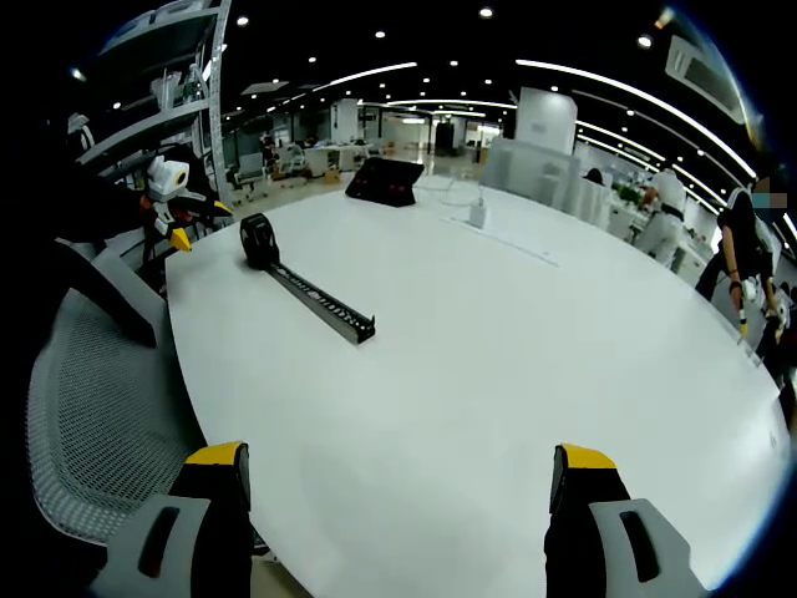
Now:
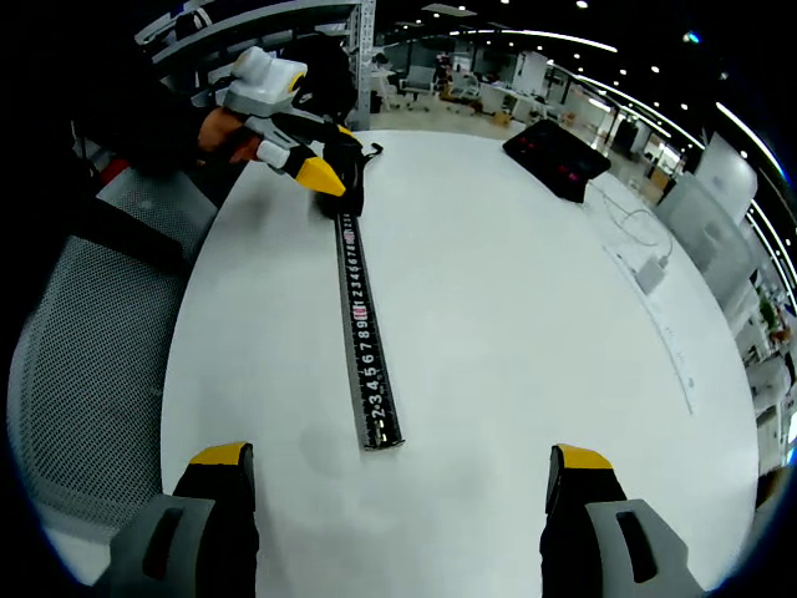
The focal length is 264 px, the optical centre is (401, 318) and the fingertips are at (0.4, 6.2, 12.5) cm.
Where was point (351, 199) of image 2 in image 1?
[265, 253]
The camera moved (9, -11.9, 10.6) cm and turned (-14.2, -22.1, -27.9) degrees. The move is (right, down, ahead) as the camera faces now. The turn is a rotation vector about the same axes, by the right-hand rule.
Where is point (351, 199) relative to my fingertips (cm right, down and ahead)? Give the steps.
In image 1: (265, 253)
Lens distortion: too large to triangulate
Depth ~ 27.6 cm
Right of the camera ~ -5.6 cm
Down from the camera ~ -13.5 cm
From the fingertips = (right, down, depth) - fingertips = (-5.6, -13.5, 27.6) - (0.4, 6.2, 12.5) = (-6.0, -19.7, 15.1) cm
Between the fingers? no
